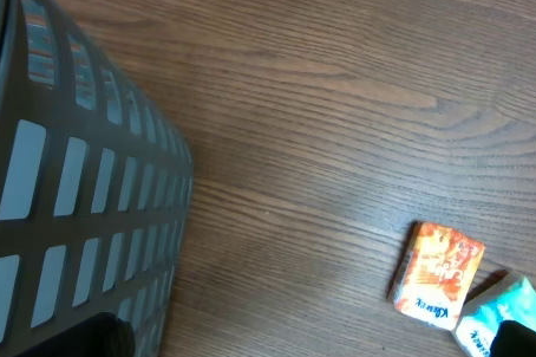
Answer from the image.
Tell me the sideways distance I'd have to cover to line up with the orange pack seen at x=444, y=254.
Right 4.3 in.
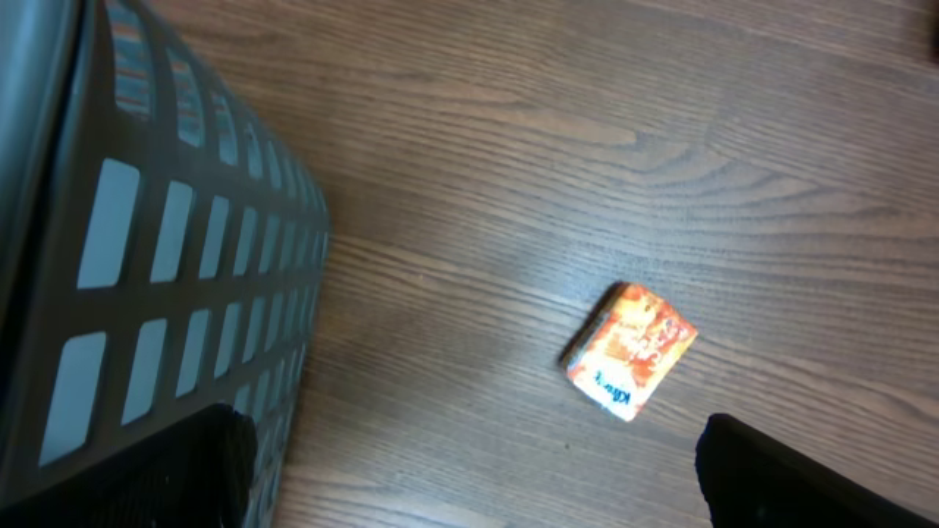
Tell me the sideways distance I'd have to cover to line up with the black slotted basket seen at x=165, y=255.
Left 3.0 in.
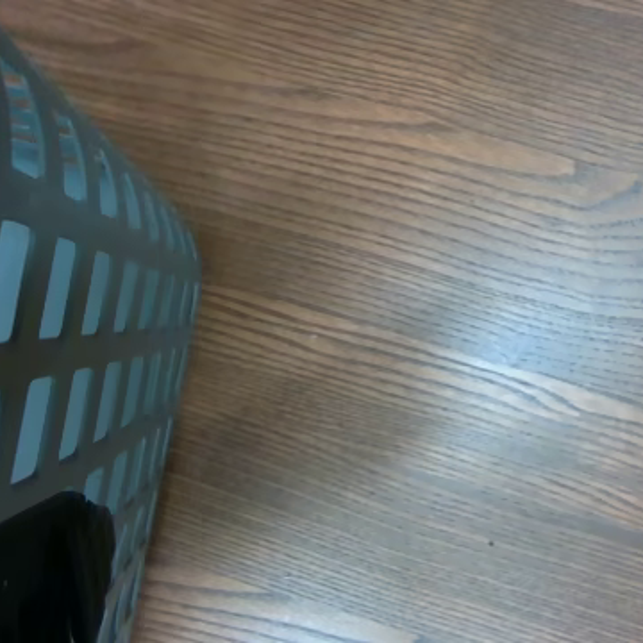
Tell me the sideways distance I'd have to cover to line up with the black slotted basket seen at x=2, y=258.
Left 3.0 in.
